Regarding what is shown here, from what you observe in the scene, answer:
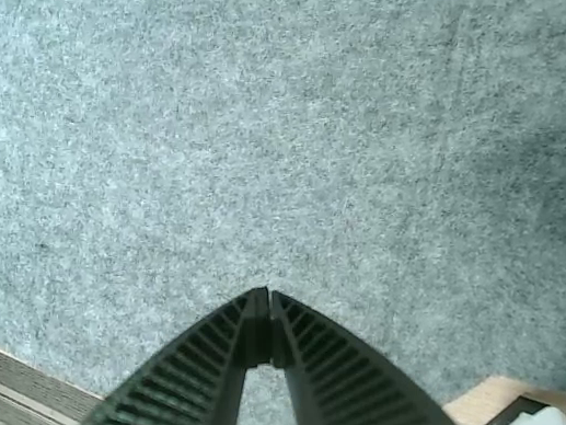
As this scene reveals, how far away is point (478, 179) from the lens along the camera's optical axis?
0.222 meters

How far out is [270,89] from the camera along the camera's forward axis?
0.851ft

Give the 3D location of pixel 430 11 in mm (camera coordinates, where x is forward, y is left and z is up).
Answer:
(229, -69, 93)

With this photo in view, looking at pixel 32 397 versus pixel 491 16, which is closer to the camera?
pixel 491 16

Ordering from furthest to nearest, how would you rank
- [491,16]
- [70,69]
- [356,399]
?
[70,69], [491,16], [356,399]

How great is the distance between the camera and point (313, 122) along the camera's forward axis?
0.251 metres

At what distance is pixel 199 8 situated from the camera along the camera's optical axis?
10.80 inches

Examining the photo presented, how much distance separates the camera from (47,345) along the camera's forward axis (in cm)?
31.7

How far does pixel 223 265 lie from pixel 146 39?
137 millimetres

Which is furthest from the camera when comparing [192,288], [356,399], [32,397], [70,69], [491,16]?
[32,397]

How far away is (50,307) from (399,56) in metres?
0.254

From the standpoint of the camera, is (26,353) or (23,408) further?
(23,408)

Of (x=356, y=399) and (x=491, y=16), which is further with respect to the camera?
(x=491, y=16)

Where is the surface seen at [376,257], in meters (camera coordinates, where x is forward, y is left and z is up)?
(0.240, -0.046, -0.022)

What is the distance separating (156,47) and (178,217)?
3.84 inches

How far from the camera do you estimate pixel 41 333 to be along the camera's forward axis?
31.8 cm

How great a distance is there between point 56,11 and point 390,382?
31.4 centimetres

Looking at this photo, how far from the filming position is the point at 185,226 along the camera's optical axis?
0.917 ft

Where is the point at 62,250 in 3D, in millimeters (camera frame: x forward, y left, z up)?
(312, 136, -23)

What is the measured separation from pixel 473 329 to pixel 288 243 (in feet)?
0.321

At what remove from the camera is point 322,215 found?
0.250 m

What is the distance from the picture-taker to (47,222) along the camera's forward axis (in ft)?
1.037

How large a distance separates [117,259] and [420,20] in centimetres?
21.1
